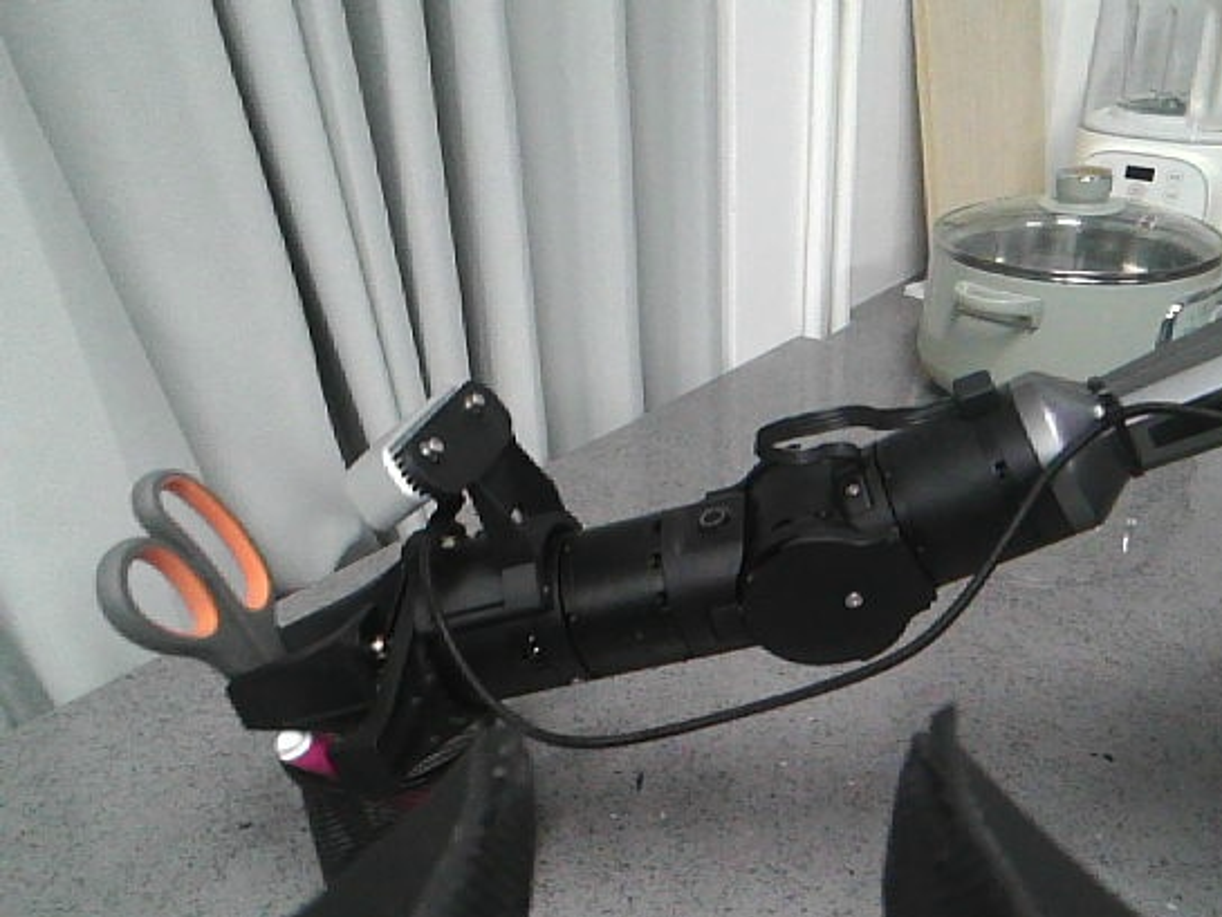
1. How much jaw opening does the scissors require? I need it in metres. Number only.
0.057
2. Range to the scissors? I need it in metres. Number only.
0.409
